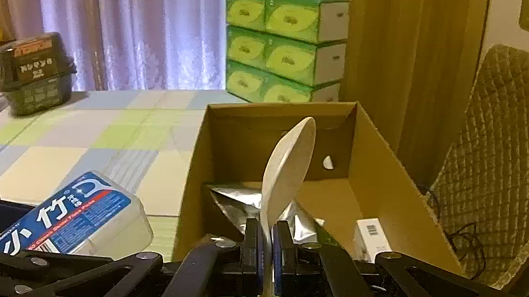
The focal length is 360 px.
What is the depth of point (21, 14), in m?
1.473
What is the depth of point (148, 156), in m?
0.612
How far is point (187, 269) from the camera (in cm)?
8.2
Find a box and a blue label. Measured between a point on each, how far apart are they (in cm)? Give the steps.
Box: at (306, 16), depth ≈ 61.8 cm
Blue label: at (74, 212), depth ≈ 16.5 cm
Gap across the image ≈ 31.1 cm
Depth gap = 61.8 - 16.5 = 45.3 cm
Total distance = √(gap across the image² + depth gap²) = √(31.1² + 45.3²) = 54.9 cm
